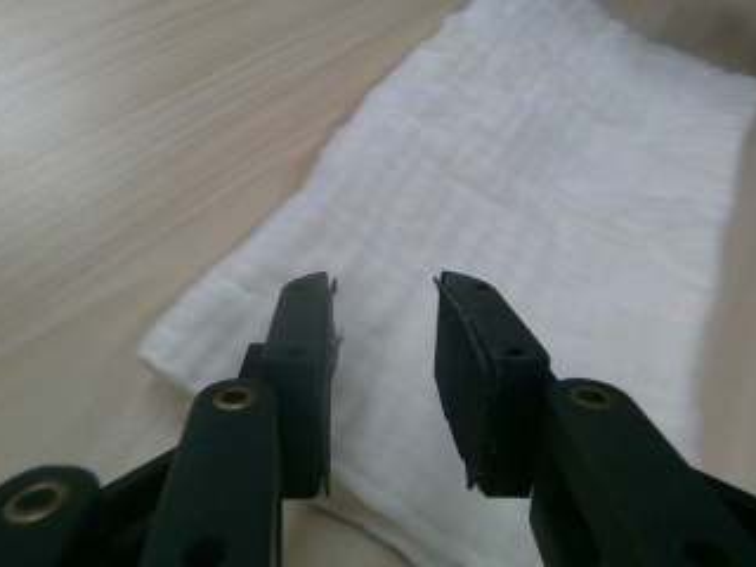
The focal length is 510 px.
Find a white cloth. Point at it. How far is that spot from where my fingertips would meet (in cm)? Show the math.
Where the fingertips would meet: at (379, 317), depth: about 11.4 cm
White cloth: at (528, 164), depth: about 20.8 cm
Ahead = object depth - fingertip depth = 20.8 - 11.4 = 9.4 cm
Right of the fingertips: about 6.9 cm
Down from the fingertips: about -5.6 cm
Distance = sqrt(ahead^2 + right^2 + down^2) = sqrt(9.4^2 + 6.9^2 + (-5.6)^2) = 12.9 cm
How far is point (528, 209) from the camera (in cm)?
19.3
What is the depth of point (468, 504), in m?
0.129
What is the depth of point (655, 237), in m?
0.194
